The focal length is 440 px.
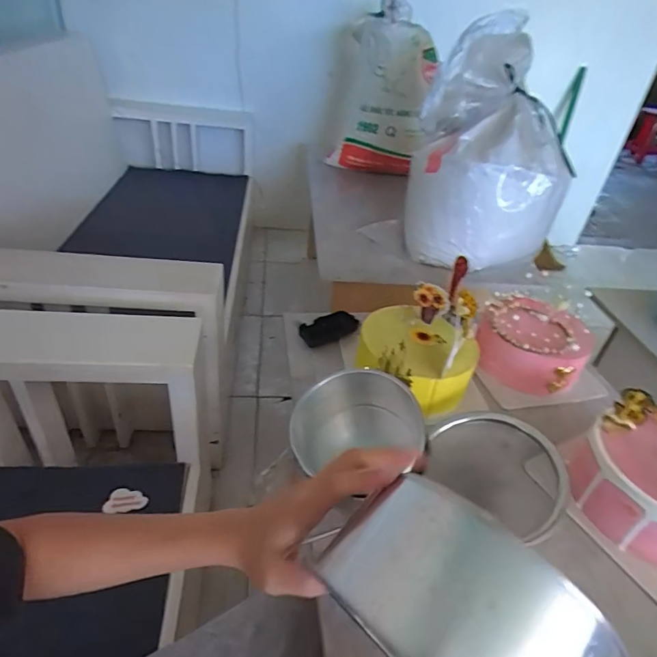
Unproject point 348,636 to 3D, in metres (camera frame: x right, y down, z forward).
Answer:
(0.019, 0.293, 0.422)

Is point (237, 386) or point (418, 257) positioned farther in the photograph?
point (237, 386)

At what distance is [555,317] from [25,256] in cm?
96.7

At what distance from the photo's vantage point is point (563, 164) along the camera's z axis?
99.2 cm

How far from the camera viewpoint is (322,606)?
44.2 centimetres

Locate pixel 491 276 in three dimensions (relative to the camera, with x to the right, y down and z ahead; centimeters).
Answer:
(38.8, -12.4, 105.6)

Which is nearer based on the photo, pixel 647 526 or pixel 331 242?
pixel 647 526

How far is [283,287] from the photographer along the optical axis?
172.9 cm

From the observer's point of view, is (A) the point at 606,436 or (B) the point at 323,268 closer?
(A) the point at 606,436

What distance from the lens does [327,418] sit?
0.597 metres

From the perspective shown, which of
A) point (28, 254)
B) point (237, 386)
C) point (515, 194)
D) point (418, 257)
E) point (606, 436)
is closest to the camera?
point (606, 436)

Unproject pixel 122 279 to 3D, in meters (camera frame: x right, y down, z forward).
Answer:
(-0.397, -0.094, 0.854)

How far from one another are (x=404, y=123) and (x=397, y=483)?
1349 mm

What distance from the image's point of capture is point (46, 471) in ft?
2.457

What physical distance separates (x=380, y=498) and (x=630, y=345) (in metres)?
1.146

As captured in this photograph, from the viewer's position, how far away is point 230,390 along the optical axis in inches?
52.76

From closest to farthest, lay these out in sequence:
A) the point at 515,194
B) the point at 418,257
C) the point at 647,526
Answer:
the point at 647,526 < the point at 515,194 < the point at 418,257

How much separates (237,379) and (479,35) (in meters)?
1.111

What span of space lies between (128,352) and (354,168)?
3.825 feet

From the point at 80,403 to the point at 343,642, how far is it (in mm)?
900

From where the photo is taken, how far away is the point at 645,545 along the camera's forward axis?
20.24 inches

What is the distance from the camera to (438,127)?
106.4cm

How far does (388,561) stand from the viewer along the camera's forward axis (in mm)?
227
